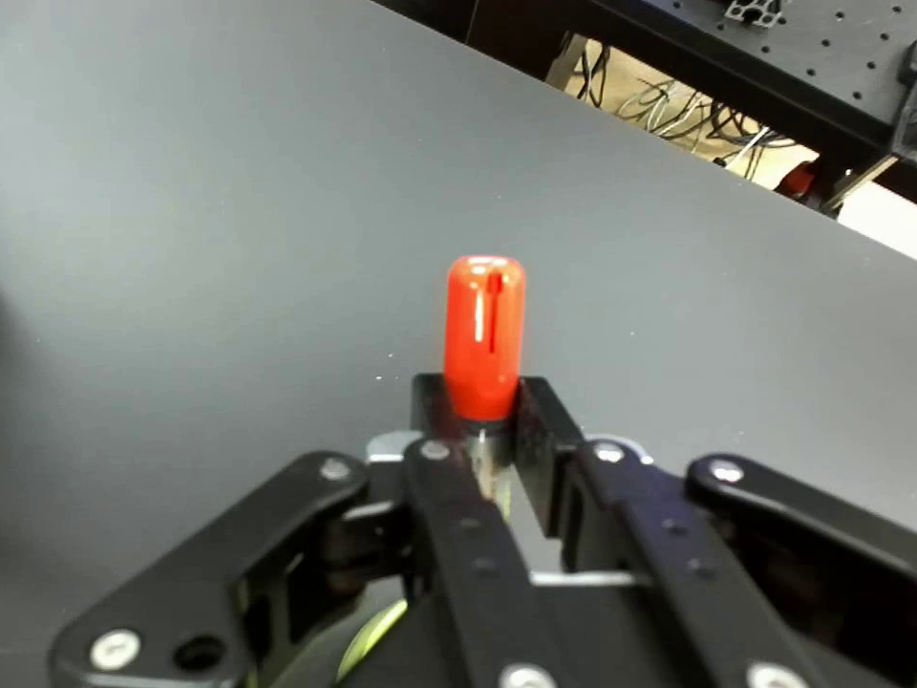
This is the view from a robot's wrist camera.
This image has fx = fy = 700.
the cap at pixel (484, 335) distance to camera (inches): 6
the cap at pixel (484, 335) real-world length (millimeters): 38
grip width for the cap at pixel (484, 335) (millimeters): 17
